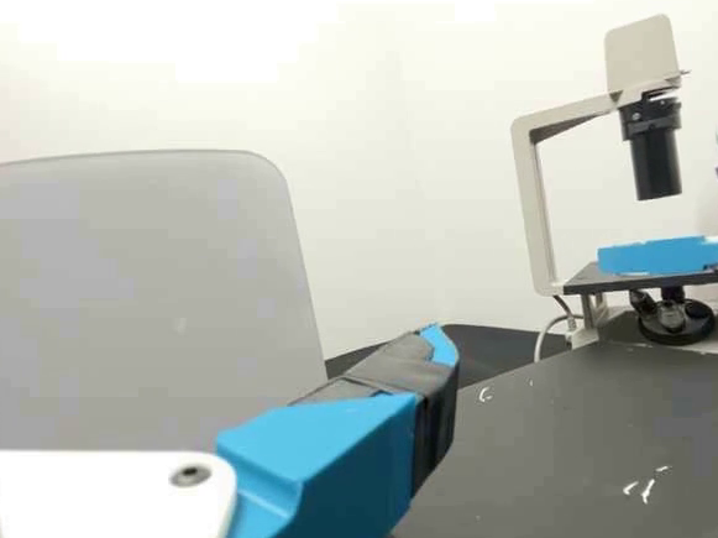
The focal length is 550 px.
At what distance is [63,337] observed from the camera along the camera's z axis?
1.173 ft

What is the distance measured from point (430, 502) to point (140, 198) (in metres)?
0.277

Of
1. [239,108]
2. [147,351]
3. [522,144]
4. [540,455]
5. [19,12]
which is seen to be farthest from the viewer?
[239,108]

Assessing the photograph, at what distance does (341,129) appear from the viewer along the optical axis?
4.236 ft

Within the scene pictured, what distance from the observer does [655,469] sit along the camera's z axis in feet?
0.932

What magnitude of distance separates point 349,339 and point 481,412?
2.898 feet

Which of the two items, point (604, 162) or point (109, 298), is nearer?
point (109, 298)

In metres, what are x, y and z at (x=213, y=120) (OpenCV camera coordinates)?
(-0.298, -0.302, 1.136)

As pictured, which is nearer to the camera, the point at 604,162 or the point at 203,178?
the point at 203,178

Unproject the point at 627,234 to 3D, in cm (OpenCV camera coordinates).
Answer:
(47.7, -6.1, 100.0)

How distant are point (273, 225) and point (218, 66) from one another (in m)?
0.822

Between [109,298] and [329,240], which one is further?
[329,240]

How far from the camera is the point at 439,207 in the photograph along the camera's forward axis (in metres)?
1.354

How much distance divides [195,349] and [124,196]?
0.390 ft

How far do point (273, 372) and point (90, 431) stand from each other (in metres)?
0.133

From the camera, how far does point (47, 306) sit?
1.159 ft

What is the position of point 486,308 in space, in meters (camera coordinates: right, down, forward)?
(0.297, 0.093, 1.291)

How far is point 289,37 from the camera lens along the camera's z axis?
1231 millimetres

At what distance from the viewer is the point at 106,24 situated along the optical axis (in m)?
1.040

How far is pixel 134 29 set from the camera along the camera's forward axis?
3.490 feet

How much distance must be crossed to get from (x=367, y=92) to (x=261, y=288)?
1.000 m

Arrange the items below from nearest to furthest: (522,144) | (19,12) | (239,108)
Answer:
1. (522,144)
2. (19,12)
3. (239,108)

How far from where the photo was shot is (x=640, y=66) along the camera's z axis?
0.586 meters
